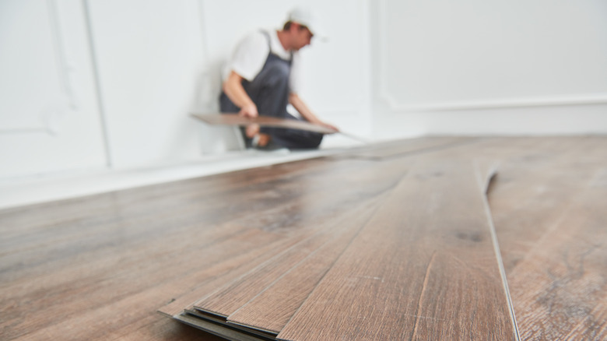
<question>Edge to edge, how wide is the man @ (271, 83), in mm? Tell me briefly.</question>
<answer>The real width of the man @ (271, 83) is roughly 452 mm.</answer>
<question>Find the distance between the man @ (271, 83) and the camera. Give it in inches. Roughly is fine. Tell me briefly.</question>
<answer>The estimated depth of the man @ (271, 83) from the camera is 105 in.</answer>
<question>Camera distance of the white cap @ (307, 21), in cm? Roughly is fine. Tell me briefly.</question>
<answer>In this image, the depth of the white cap @ (307, 21) is roughly 253 cm.</answer>
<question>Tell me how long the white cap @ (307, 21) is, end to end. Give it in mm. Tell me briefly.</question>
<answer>Judging from the image, the white cap @ (307, 21) is about 259 mm long.</answer>
